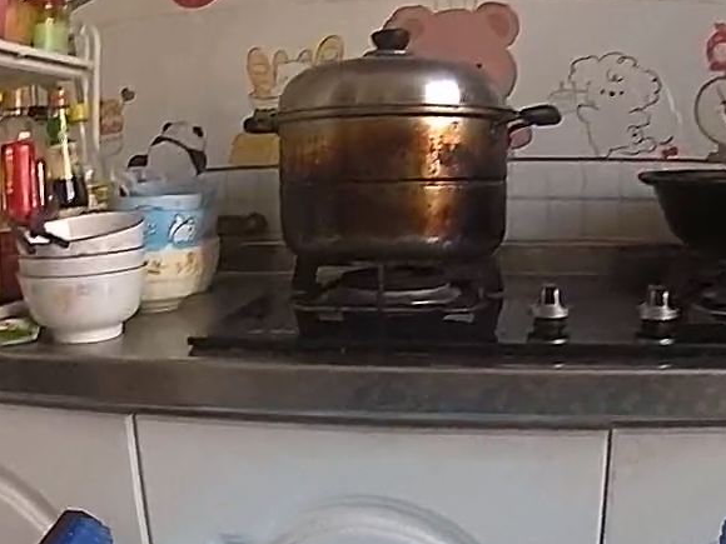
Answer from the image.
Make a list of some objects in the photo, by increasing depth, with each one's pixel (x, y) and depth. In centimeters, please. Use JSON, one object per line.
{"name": "white bowl", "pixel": [46, 265], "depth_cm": 63.4}
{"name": "white bowl", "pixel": [94, 308], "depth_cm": 65.9}
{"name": "white bowl", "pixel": [93, 233], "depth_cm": 70.7}
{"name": "large steel steamer pot", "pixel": [387, 154], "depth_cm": 73.6}
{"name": "white bowl", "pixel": [174, 275], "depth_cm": 81.5}
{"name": "glass sauce bottle", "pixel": [65, 190], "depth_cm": 87.2}
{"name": "glass sauce bottle", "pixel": [98, 181], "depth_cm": 95.5}

